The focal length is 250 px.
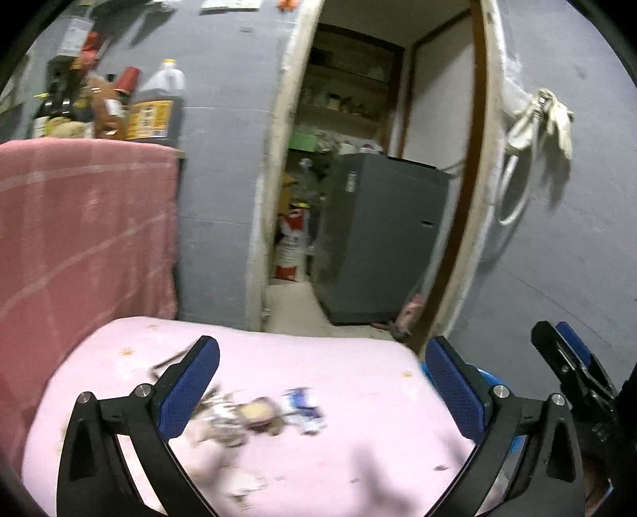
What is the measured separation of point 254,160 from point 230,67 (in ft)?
0.903

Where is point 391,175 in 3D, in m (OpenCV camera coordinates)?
(0.314, -0.403, 0.977)

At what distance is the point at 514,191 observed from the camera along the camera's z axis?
0.647 meters

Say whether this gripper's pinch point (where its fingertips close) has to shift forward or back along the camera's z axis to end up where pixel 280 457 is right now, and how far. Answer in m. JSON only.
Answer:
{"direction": "forward", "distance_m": 0.026}

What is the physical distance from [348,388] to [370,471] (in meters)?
0.105

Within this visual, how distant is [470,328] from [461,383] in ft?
3.247

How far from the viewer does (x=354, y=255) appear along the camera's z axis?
1087 millimetres

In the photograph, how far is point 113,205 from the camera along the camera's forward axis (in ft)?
0.825

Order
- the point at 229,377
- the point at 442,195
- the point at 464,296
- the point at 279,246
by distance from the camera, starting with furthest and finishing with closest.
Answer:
1. the point at 279,246
2. the point at 442,195
3. the point at 464,296
4. the point at 229,377

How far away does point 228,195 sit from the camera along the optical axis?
570mm

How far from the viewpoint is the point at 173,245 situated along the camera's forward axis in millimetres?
517

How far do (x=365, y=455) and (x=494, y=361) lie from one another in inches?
32.41

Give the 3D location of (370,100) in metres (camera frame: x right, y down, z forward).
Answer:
(0.410, -1.365, 1.616)

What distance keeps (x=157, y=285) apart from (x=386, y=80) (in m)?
2.144

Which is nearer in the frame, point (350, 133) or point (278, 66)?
point (278, 66)

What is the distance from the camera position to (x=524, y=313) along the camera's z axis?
0.599 meters

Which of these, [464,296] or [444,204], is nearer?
[464,296]

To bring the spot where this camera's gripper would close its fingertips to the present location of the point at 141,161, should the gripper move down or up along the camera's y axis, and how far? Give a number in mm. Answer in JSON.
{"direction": "up", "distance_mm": 213}

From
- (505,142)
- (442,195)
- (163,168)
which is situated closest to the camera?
(163,168)

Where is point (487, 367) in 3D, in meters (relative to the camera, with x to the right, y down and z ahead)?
(0.641, 0.379, 0.712)

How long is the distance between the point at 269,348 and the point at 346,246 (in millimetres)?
830

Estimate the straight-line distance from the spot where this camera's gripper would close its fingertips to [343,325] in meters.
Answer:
1.164

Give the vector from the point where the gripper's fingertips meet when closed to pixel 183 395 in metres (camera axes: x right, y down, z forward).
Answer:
(-0.048, 0.011, -0.062)

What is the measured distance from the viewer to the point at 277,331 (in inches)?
44.14

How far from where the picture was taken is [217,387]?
8.53 inches

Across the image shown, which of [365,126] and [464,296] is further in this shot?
[365,126]

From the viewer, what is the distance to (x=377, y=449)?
17.1 centimetres
